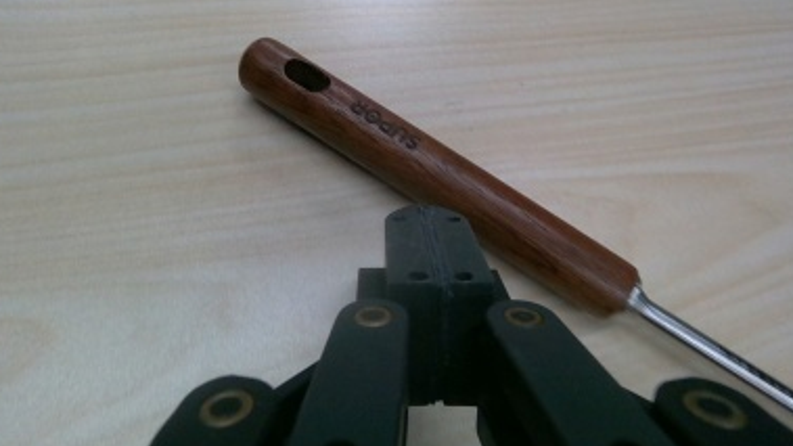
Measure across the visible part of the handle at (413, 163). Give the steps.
True size ≈ 12.8 cm
Edges: (242, 54), (625, 298)
Apparent size = sqrt((625 - 242)^2 + (298 - 54)^2) = 454 px
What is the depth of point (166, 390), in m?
0.111
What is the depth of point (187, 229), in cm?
12.8
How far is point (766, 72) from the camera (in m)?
0.181
